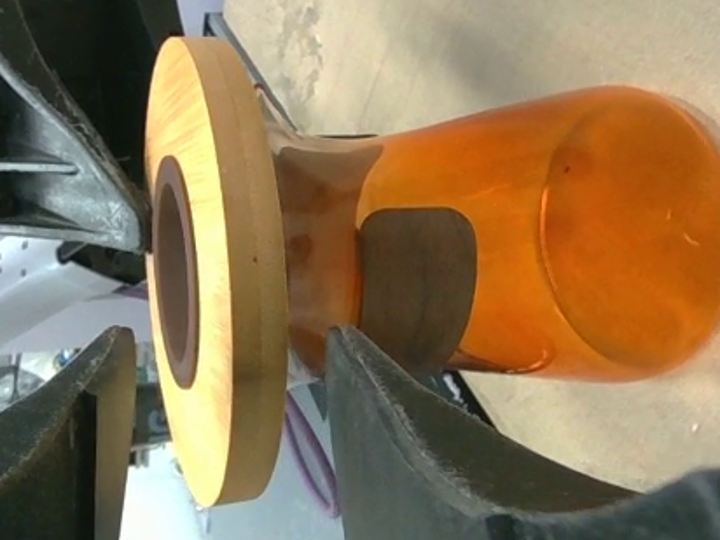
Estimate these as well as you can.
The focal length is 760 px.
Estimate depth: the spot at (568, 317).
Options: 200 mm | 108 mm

200 mm

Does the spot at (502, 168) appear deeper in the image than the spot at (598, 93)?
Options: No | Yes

No

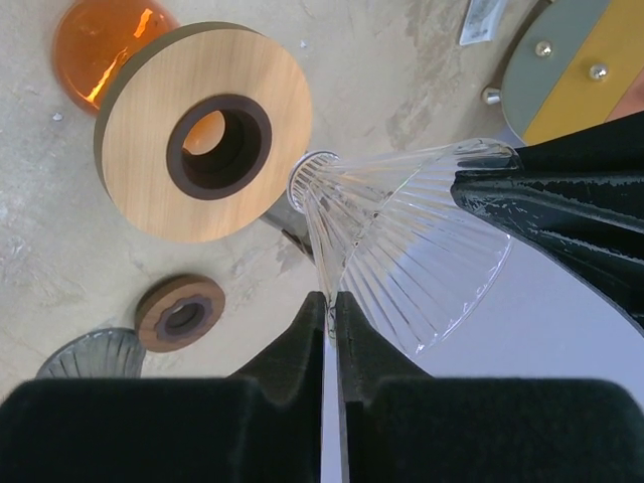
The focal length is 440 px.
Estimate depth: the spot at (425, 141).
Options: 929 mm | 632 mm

632 mm

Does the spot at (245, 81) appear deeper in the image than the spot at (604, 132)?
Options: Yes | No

Yes

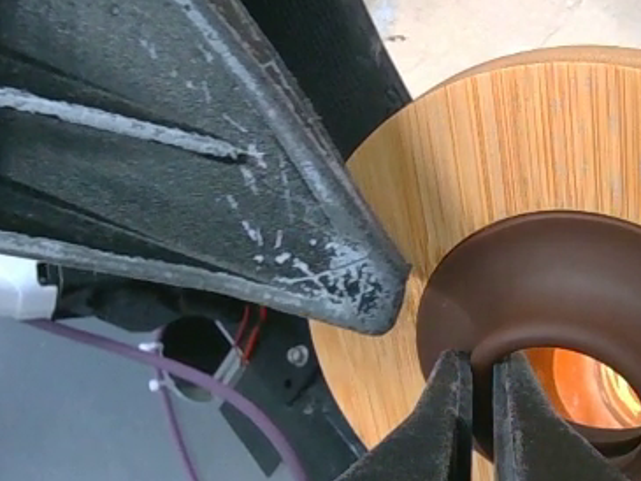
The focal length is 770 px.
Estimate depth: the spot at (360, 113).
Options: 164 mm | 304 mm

164 mm

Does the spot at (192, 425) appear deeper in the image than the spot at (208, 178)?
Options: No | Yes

Yes

